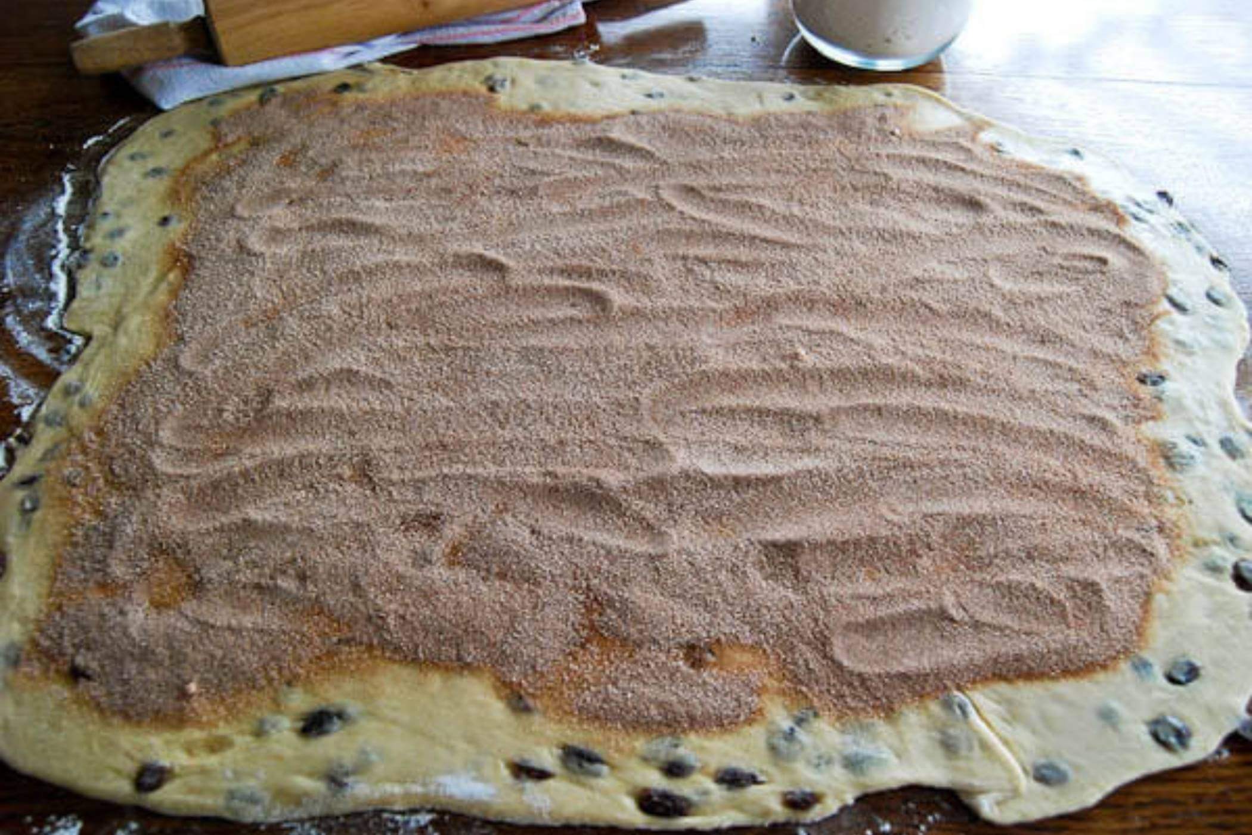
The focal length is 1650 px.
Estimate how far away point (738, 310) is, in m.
0.906
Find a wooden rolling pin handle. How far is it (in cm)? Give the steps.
Pixel: (139, 45)
Edges: (73, 58), (208, 33)
Size in the image = √((208 − 73)² + (58 − 33)²) = 137 px
True size ≈ 8.5 cm
Distance = focal length × true size / size in the image = 1650 × 8.5 / 137 = 102.4 cm
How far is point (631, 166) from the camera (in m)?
0.984
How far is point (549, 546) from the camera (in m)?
0.803
